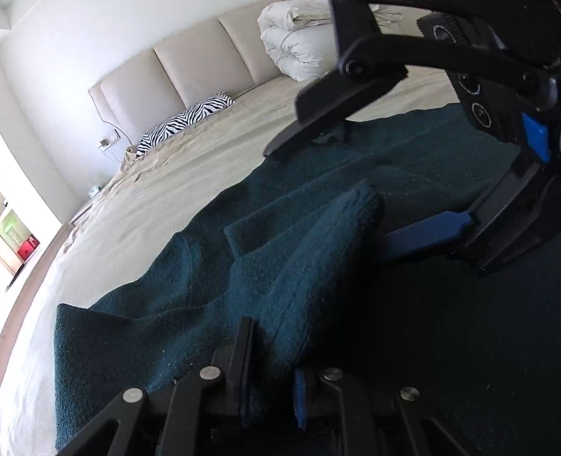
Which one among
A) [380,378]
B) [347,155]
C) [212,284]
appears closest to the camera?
[380,378]

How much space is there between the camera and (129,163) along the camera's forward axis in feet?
4.04

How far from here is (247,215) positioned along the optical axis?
23.9cm

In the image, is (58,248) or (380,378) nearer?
(380,378)

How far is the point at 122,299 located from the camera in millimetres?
212

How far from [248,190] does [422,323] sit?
0.22 m

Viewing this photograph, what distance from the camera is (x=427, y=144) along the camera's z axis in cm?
24.5

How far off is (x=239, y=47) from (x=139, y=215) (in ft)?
4.53

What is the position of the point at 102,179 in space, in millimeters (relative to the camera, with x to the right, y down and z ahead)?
(-1320, -402, 1567)

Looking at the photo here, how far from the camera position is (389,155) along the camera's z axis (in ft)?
0.82

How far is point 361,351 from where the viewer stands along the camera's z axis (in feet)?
0.39

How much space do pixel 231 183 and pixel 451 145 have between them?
0.942 ft

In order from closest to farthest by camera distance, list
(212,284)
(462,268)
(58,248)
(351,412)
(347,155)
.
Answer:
1. (351,412)
2. (462,268)
3. (212,284)
4. (347,155)
5. (58,248)

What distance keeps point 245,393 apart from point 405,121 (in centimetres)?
36.1

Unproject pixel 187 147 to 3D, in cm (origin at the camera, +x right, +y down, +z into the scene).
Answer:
(-30.0, -27.1, 77.3)

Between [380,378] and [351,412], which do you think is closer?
[351,412]

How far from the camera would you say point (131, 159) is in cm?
128.6

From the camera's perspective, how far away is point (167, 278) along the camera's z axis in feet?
0.73

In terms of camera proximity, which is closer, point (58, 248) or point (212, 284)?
point (212, 284)

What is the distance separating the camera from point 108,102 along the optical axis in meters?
1.24

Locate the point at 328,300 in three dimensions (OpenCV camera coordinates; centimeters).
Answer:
(1.9, 2.8, 9.6)

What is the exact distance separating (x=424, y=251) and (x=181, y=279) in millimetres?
190

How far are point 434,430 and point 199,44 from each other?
5.716 feet
